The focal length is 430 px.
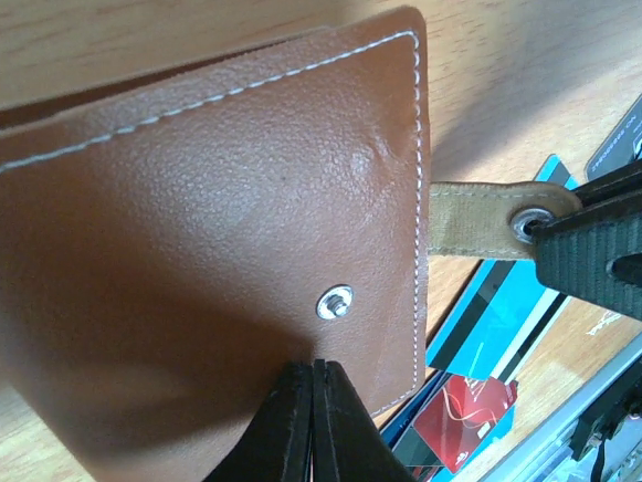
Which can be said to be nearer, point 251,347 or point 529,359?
point 251,347

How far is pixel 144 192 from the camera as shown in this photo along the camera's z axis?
0.06 metres

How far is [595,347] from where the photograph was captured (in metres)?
0.30

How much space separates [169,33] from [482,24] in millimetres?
73

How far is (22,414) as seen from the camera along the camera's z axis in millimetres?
78

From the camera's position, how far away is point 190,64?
6.7 centimetres

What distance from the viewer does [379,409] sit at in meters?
0.12

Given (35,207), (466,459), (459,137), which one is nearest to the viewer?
(35,207)

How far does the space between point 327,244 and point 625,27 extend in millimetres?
129

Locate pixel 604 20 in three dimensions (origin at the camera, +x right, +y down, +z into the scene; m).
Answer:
(0.084, -0.065, 0.128)

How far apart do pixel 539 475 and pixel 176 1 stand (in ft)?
1.44

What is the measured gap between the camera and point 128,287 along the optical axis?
0.209ft

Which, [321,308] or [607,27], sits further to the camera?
[607,27]

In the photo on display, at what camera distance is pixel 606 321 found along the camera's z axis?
0.28m

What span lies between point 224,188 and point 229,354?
3.4 centimetres

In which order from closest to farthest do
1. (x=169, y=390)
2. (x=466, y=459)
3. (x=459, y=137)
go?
1. (x=169, y=390)
2. (x=459, y=137)
3. (x=466, y=459)

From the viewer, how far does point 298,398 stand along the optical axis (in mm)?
77

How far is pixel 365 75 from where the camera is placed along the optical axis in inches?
2.66

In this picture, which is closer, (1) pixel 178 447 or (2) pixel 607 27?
(1) pixel 178 447

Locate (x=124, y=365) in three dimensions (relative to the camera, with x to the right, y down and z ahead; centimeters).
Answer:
(-3.2, 2.0, 7.0)

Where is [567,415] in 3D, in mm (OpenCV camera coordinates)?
(187, 132, 334)

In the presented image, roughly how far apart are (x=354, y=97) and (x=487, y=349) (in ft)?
0.47
